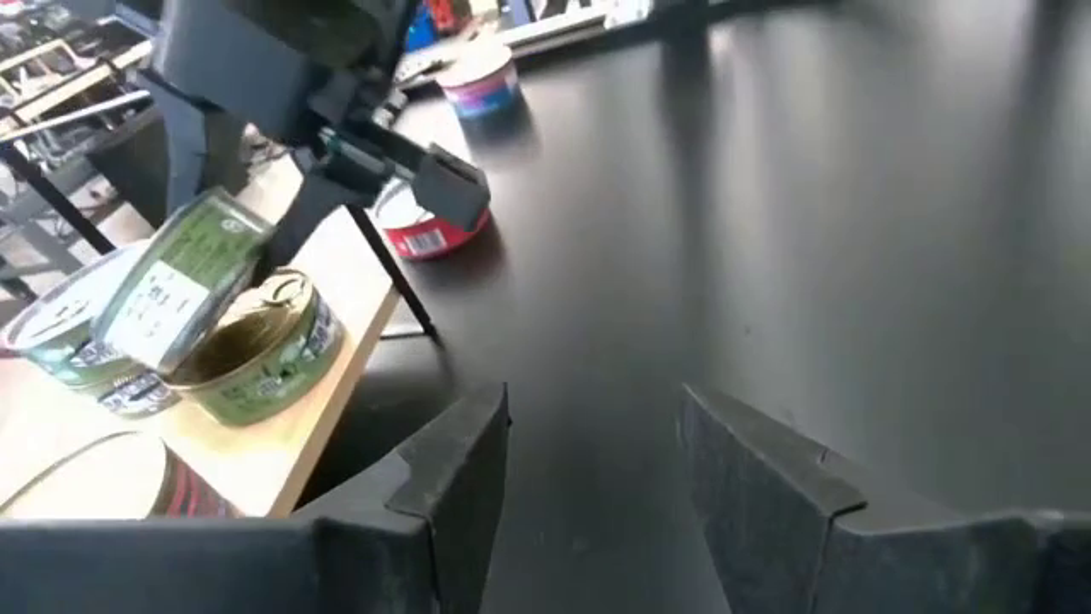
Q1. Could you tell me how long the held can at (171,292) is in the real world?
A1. 8.0cm

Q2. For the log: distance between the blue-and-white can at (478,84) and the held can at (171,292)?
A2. 42.3cm

